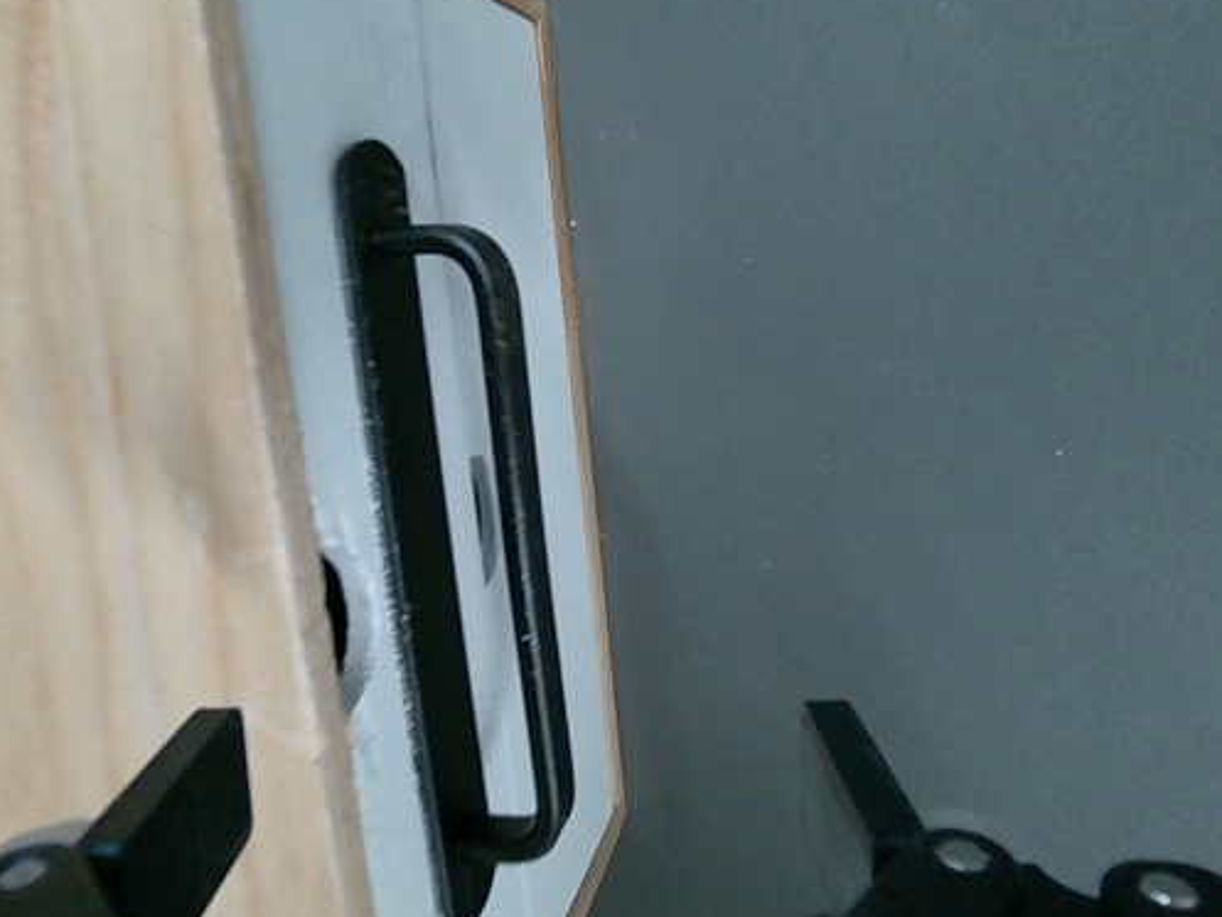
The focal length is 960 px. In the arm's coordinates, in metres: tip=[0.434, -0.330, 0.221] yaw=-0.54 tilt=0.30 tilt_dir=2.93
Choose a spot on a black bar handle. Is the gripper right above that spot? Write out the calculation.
Black bar handle: pixel (507, 839)
Spot straight below the gripper: (723, 459)
Gap right in the image ≈ -0.034 m
Gap up in the image ≈ -0.068 m
Image right, in the arm's axes = (cos(yaw), sin(yaw)) = (cos(-0.54), sin(-0.54)) = (0.858, -0.514)
Image up, in the arm's axes = (-sin(yaw), cos(yaw)) = (0.514, 0.858)
Move = gap right · image right + gap up · image up = -0.034 · (0.858, -0.514) + (-0.068) · (0.514, 0.858) = (-0.064, -0.041) m
Goal = tip + move = (0.434, -0.330) + (-0.064, -0.041) = (0.370, -0.371) m
Distance to move = √((-0.064)² + (-0.041)²) = 0.076 m
Lined up (within 0.02 m)? 0.076 ≥ 0.02, so no
